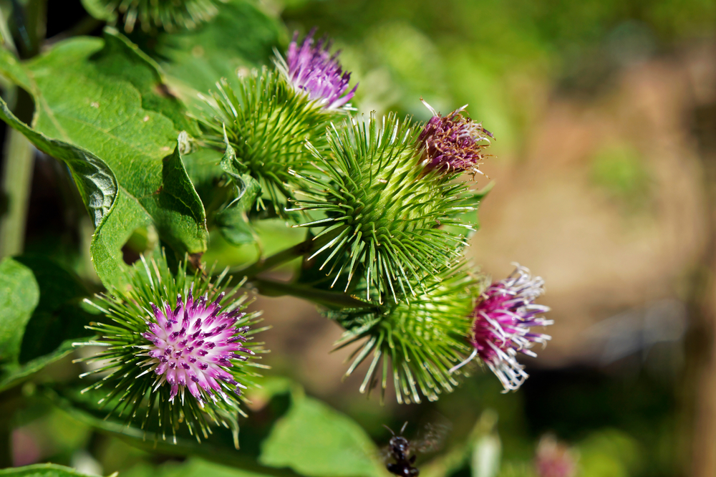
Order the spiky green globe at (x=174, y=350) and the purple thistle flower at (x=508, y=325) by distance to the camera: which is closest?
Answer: spiky green globe
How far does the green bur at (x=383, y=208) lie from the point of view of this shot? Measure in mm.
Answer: 125
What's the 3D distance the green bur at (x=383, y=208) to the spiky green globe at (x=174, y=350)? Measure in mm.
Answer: 41
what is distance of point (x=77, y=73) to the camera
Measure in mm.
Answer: 141
